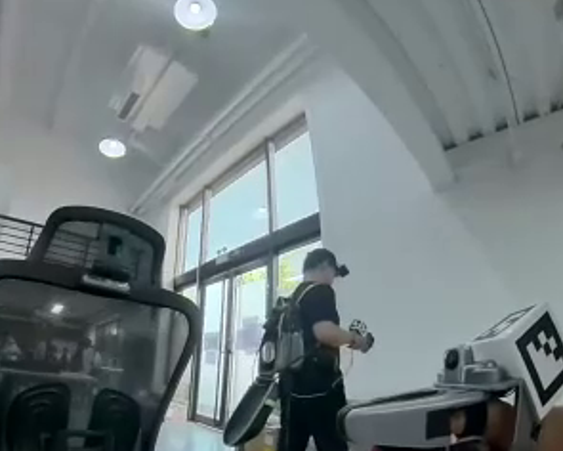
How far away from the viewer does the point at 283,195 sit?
14.389 ft

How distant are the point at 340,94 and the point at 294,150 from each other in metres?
1.063

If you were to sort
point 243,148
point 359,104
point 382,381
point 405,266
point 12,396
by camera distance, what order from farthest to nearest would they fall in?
point 243,148 → point 359,104 → point 405,266 → point 382,381 → point 12,396

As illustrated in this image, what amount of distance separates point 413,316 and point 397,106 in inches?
59.72

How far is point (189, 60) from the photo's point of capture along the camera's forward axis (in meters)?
4.205

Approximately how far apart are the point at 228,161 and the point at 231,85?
1242 millimetres

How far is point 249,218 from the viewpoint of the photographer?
184.79 inches

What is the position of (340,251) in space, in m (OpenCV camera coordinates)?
(0.589, 0.241, 3.051)

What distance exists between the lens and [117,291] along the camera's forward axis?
0.479m

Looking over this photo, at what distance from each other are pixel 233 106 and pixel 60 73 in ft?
9.966

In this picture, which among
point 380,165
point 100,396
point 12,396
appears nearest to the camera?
point 12,396

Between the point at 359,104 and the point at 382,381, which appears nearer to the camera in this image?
the point at 382,381

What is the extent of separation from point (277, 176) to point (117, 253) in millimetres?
4186

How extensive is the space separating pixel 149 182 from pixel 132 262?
20.132 ft

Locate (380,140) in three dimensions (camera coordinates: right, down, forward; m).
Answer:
(1.016, -0.870, 3.197)

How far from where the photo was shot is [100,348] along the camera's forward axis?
0.468 meters

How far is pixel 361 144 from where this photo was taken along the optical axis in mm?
3340

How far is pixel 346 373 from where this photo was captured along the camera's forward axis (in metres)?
2.474

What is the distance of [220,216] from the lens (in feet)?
17.211

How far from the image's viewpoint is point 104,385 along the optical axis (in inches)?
18.12

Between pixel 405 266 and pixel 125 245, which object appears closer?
pixel 125 245

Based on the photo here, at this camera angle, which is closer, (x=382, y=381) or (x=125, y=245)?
(x=125, y=245)

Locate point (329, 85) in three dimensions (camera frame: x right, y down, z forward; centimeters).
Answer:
(67.6, -180.0, 398.7)
